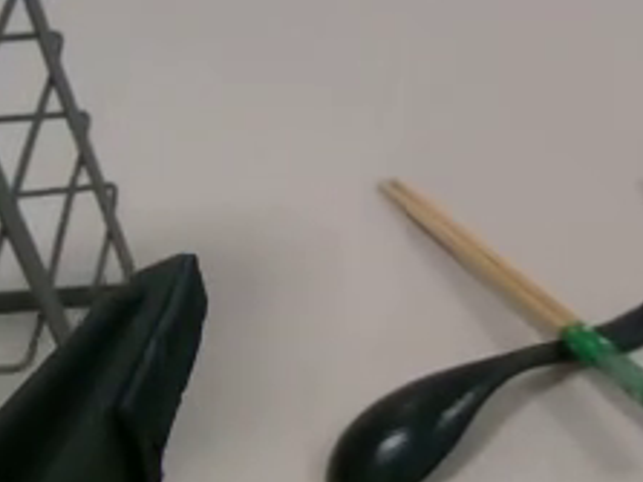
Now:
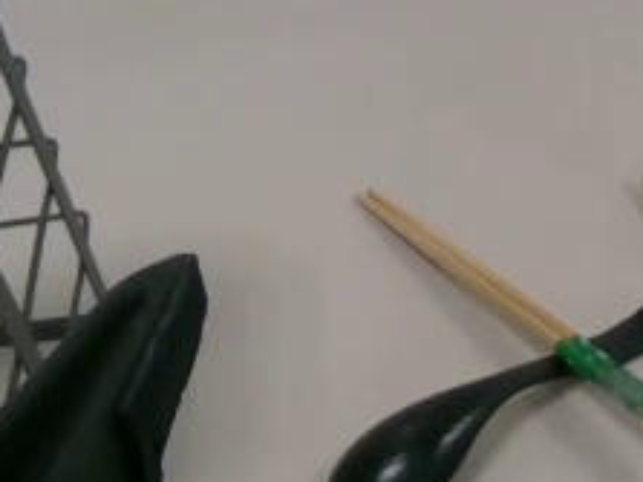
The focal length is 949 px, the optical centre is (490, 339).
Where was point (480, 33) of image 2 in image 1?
[509, 30]
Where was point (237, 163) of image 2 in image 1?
[266, 146]
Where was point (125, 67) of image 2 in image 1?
[164, 52]
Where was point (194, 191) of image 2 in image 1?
[223, 172]
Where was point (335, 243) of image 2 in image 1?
[355, 226]
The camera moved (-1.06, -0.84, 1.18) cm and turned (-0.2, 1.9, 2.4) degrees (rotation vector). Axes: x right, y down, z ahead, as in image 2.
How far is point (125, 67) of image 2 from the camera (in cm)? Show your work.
Match in image 1: (164, 52)
Lens distortion: small
With the camera's turn undone = (164, 52) rotated by (0.2, -1.9, -2.4) degrees = (116, 60)
Parallax in x = 116 - 125 = -9 px, too small to triangulate
Estimated depth ≈ 59.4 cm
